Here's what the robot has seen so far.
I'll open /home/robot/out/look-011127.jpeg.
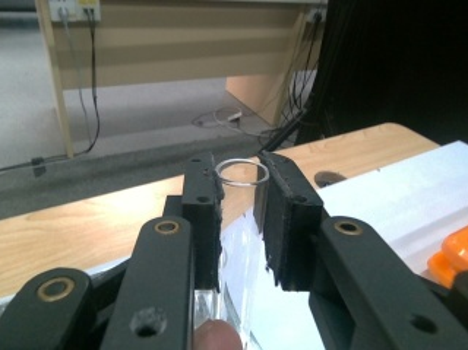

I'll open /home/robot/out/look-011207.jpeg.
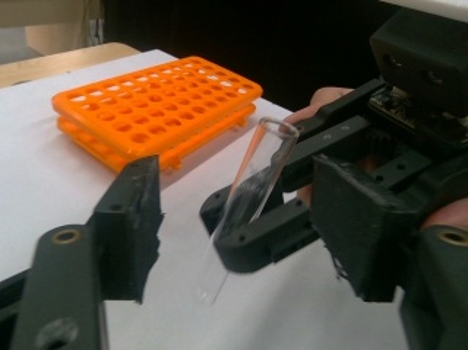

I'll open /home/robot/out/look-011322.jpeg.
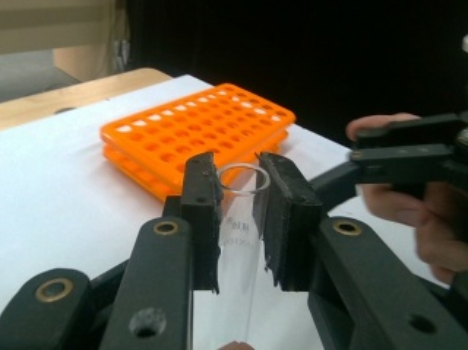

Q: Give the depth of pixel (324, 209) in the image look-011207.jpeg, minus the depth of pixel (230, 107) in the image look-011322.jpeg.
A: -33 cm
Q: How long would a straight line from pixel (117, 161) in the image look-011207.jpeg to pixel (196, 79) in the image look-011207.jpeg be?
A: 17 cm
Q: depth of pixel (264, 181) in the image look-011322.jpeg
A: 10 cm
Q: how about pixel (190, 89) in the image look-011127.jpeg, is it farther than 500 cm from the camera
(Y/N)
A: N
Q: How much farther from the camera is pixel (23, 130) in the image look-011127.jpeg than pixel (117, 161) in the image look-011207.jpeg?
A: 128 cm
